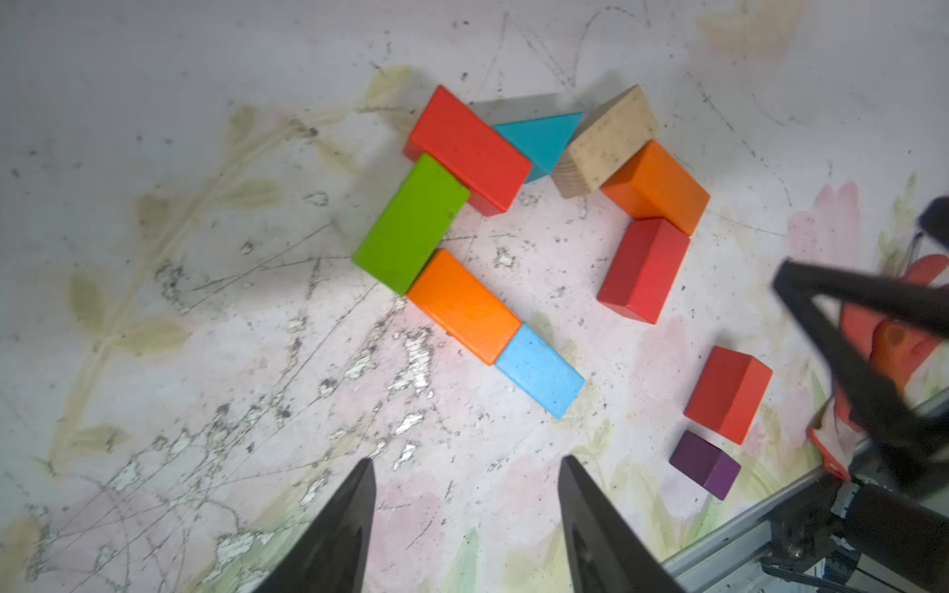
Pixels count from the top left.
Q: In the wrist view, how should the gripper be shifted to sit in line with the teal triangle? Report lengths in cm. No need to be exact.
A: Depth aside, aligning with the teal triangle needs a move of 4 cm to the right and 8 cm up.
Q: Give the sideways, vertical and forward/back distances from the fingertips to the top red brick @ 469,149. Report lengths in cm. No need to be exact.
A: Relative to the gripper's fingertips, the top red brick @ 469,149 is positioned 0 cm to the right, 7 cm up and 11 cm forward.
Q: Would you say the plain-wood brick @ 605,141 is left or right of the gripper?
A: To reach the plain-wood brick @ 605,141, the hand has to go right.
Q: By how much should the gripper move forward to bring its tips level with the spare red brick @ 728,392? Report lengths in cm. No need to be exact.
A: Moving straight along its axis, the tool tip reaches the level of the spare red brick @ 728,392 after 13 cm.
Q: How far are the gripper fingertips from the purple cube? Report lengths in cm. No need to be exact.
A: Straight-line range from the fingertips to the purple cube: 25 cm.
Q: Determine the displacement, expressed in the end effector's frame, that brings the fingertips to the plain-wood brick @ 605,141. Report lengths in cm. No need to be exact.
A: Using the gripper's own axes, the move from the fingertips to the plain-wood brick @ 605,141 is 8 cm to the right, 7 cm up and 14 cm forward.
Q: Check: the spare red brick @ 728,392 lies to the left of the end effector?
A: nope
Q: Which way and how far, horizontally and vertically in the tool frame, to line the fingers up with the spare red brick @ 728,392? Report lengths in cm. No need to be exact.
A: Aligning the claw with the spare red brick @ 728,392 in the end effector's frame takes 20 cm to the right and 9 cm down.
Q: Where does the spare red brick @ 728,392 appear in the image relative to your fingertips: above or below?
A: In the image, the spare red brick @ 728,392 is above the fingertips.
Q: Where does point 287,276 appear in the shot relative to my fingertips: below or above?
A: Point 287,276 appears above the fingertips in the shot.
